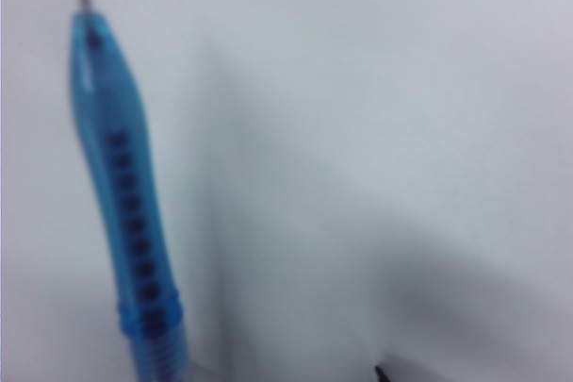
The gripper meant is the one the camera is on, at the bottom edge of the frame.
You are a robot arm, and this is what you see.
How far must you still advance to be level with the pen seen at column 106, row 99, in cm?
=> 2.1 centimetres
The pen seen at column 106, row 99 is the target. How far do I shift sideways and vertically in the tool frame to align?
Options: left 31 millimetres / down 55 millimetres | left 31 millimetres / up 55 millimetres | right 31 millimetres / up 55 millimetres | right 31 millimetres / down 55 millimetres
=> left 31 millimetres / up 55 millimetres
